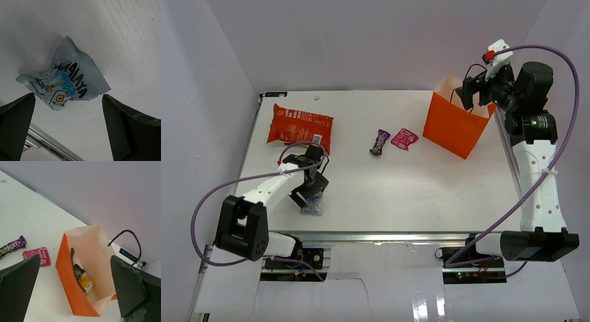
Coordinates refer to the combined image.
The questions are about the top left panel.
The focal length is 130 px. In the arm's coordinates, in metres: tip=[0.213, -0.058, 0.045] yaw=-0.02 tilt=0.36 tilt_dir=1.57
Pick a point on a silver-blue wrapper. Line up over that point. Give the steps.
Silver-blue wrapper: pixel (65, 82)
Spot straight below the gripper: (68, 86)
Error right in the picture ≈ -0.004 m
Error up in the picture ≈ 0.004 m
Picture right, in the arm's axes = (cos(yaw), sin(yaw)) = (cos(-0.02), sin(-0.02)) = (1.000, -0.020)
Picture up, in the arm's axes = (-sin(yaw), cos(yaw)) = (0.020, 1.000)
Move = error right × picture right + error up × picture up = -0.004 × (1.000, -0.020) + 0.004 × (0.020, 1.000) = (-0.004, 0.004) m
New position = tip + move = (0.213, -0.058) + (-0.004, 0.004) = (0.209, -0.054) m
Distance to move = √((-0.004)² + 0.004²) = 0.006 m
Already lined up (within 0.02 m)? 0.006 < 0.02, so yes
